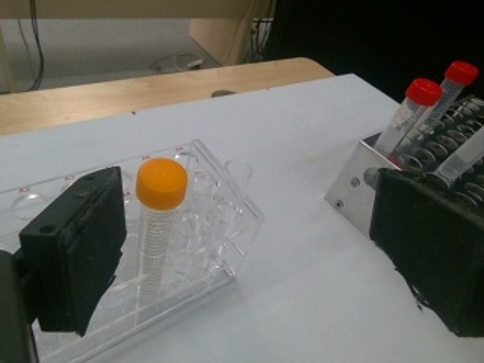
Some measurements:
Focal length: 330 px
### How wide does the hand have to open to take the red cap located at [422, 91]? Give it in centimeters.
~1.9 cm

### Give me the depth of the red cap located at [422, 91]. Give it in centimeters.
~22.9 cm

